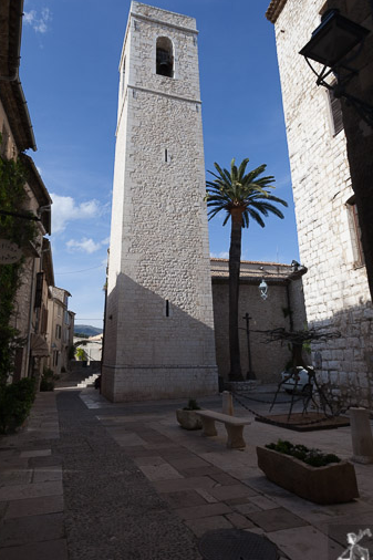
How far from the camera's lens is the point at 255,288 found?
930 inches

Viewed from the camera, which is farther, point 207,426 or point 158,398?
point 158,398

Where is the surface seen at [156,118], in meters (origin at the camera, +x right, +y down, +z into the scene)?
(-1.59, -8.42, 18.46)

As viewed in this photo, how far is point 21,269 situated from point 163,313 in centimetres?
758

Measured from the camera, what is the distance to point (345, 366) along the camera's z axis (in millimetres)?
9598

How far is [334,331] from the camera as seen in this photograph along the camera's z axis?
9911mm

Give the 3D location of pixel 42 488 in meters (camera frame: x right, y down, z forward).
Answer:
(-1.90, 2.74, 4.65)

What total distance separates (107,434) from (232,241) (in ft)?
46.0

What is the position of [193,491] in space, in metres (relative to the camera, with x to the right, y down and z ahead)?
(0.07, 2.64, 4.52)

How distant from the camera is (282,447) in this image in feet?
15.8

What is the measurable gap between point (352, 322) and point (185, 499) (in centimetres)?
682

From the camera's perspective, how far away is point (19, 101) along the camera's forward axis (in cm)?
1012

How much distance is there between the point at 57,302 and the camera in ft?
100

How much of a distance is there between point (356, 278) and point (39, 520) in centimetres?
850

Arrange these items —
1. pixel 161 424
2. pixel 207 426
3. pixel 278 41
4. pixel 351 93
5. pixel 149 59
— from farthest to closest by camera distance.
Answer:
pixel 149 59
pixel 278 41
pixel 161 424
pixel 207 426
pixel 351 93

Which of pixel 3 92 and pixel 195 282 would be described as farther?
pixel 195 282

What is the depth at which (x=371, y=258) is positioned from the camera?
2999 mm

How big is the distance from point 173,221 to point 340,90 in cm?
1462

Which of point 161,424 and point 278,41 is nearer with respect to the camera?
point 161,424

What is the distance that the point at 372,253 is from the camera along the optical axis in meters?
2.99

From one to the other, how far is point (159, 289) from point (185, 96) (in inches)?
433

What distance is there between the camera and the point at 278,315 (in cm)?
2358

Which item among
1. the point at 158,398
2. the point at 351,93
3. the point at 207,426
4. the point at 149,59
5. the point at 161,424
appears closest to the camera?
the point at 351,93
